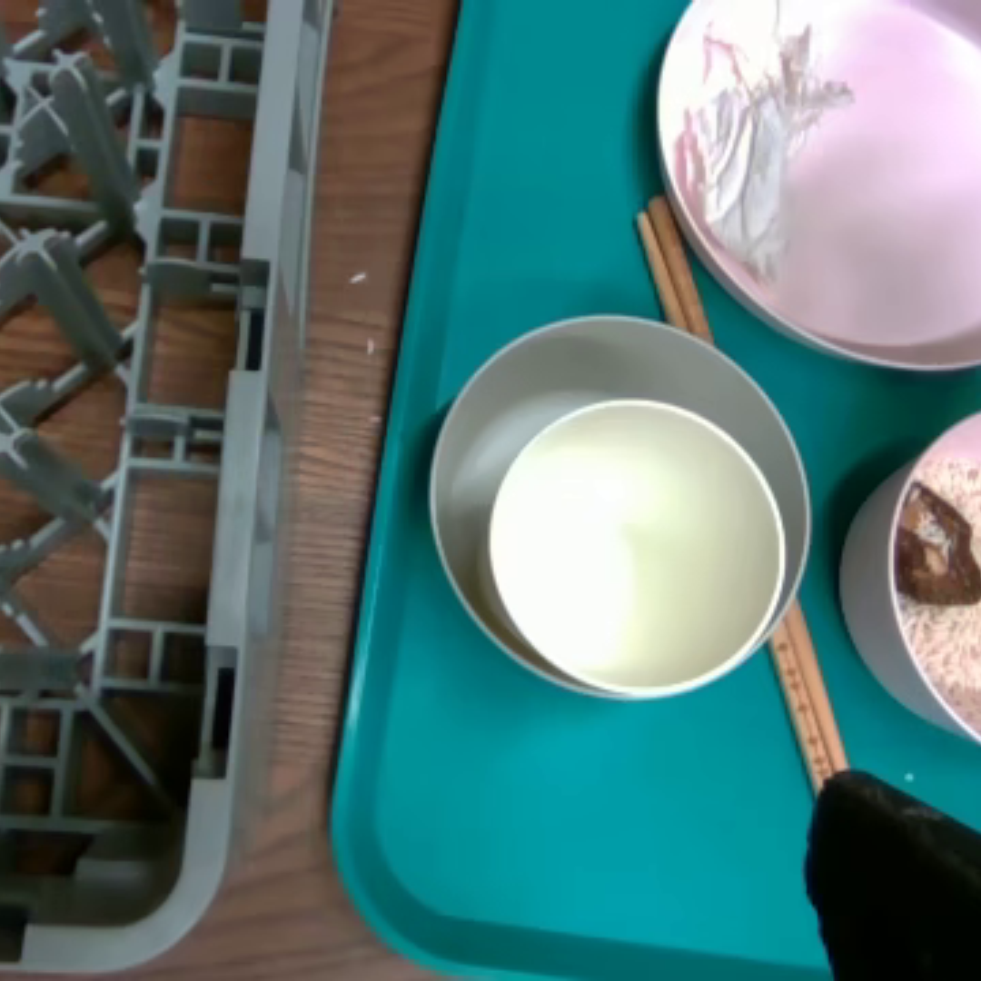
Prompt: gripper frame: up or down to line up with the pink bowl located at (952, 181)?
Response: Up.

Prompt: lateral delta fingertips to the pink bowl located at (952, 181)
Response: 9.0 in to the right.

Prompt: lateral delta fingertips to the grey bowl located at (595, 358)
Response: 2.6 in to the right.

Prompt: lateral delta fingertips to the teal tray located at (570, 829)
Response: 2.4 in to the right.

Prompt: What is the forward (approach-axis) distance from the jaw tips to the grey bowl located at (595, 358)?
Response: 8.2 in.

